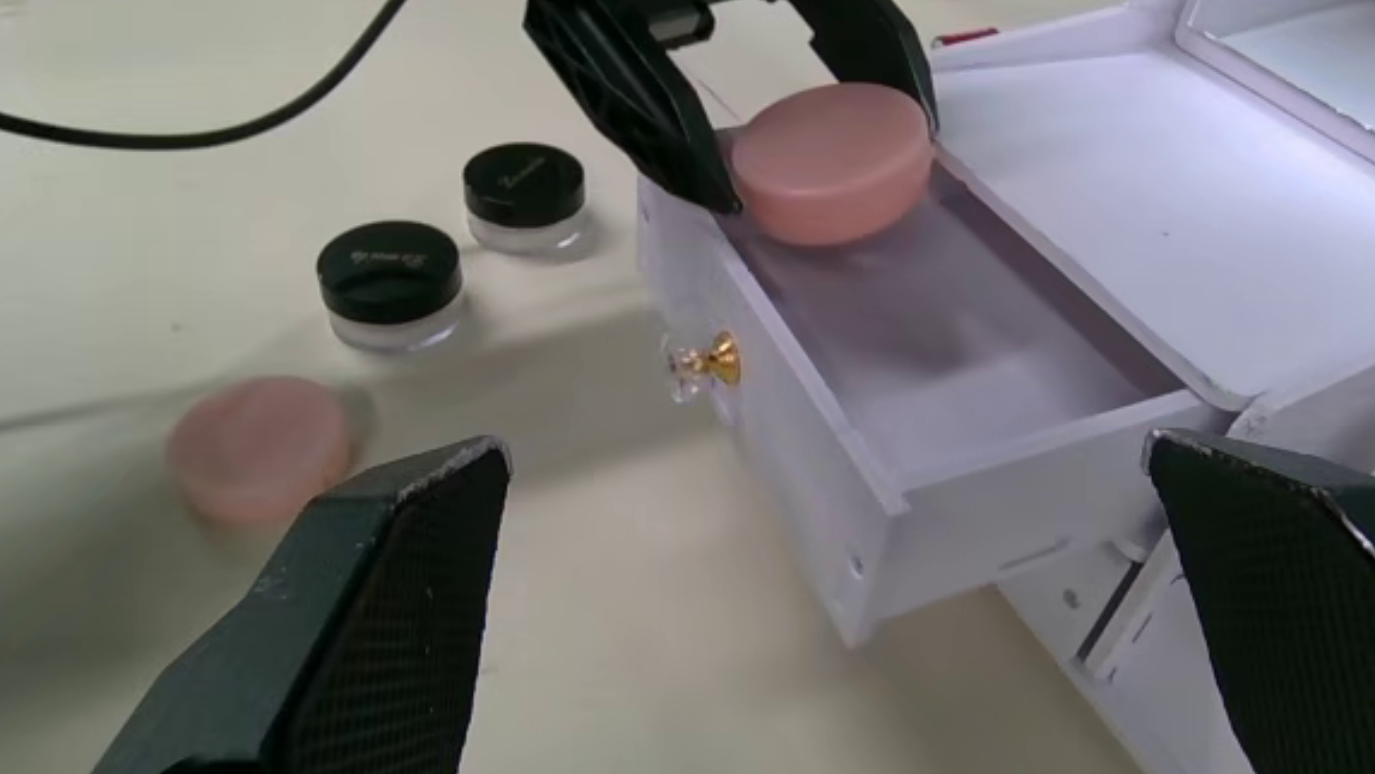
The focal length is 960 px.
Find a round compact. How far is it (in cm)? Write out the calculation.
Pixel: (393, 284)
Endpoints: (323, 297), (459, 277)
Span in pixels = sqrt((459 - 323)^2 + (297 - 277)^2) = 137 px
Physical span: about 4.9 cm
Distance = focal length * physical span / span in pixels = 960 * 4.9 / 137 = 34.3 cm
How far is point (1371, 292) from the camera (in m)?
0.23
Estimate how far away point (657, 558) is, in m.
0.30
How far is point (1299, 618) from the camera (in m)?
0.08
